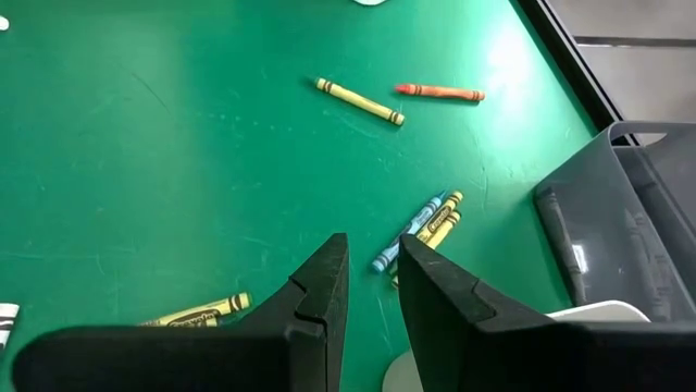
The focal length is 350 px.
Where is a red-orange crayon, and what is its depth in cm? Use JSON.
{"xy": [407, 88], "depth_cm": 31.7}
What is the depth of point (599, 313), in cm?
18.1
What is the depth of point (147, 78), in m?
0.256
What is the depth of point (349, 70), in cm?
31.2
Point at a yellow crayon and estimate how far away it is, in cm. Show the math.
Position in the image: (327, 86)
Endpoints: (317, 81), (403, 121)
Size in the image = sqrt((403 - 317)^2 + (121 - 81)^2) = 95 px
True size ≈ 7.8 cm
Depth = focal length * true size / size in the image = 350 * 7.8 / 95 = 28.7 cm
